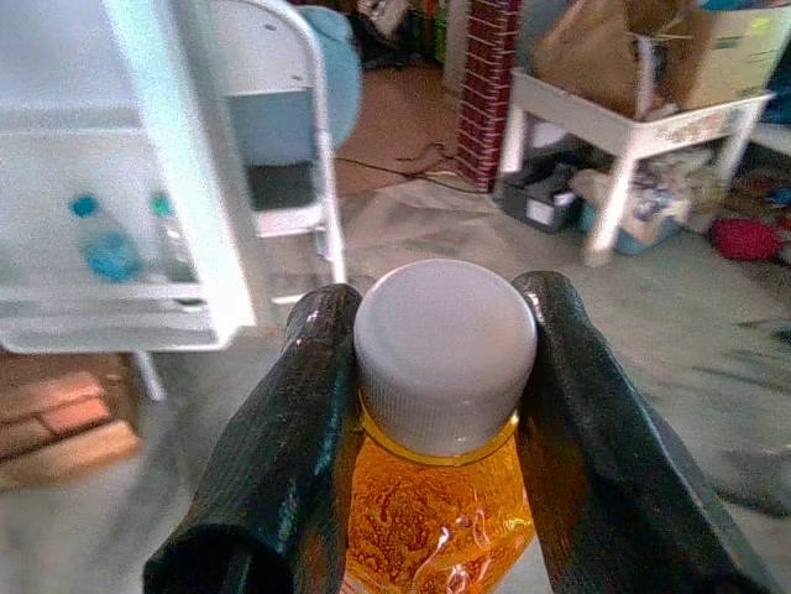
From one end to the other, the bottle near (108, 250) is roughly 0.126 metres.
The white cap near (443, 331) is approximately 0.026 metres in width.
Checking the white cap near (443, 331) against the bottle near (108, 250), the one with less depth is the white cap.
